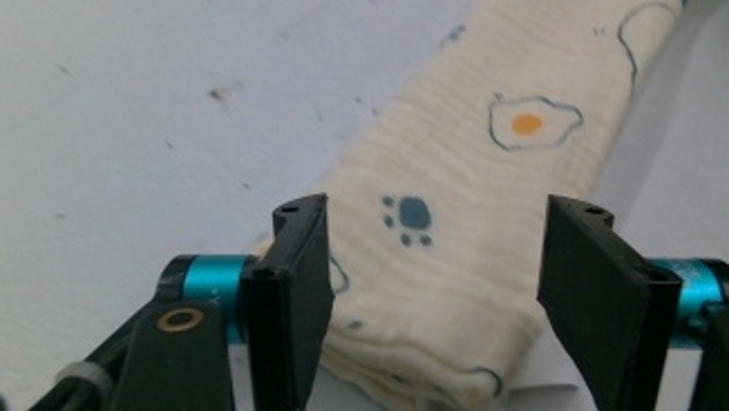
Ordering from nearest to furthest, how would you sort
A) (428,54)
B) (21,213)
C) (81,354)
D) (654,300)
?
(654,300) < (81,354) < (21,213) < (428,54)

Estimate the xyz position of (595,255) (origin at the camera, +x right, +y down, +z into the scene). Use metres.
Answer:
(0.038, 0.008, 0.078)

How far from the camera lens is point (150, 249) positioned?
5.74 inches

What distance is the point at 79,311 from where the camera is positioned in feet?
0.440

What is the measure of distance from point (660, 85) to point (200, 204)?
0.192 meters

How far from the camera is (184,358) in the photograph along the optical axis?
61 mm

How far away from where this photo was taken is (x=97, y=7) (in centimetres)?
20.6

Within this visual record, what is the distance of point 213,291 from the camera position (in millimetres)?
79

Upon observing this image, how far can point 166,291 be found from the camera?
79 millimetres

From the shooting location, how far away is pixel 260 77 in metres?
0.189

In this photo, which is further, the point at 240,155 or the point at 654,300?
the point at 240,155

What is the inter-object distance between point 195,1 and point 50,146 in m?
0.089

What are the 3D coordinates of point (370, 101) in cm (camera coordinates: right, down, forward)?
(0.2, -3.9, 18.5)

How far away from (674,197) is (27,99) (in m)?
0.232

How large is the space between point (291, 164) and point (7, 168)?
8.9 centimetres

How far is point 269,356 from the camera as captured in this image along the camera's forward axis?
0.238ft

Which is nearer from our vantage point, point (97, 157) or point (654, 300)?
point (654, 300)

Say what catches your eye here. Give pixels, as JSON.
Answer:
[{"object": "cream printed folded cloth", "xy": [475, 222]}]
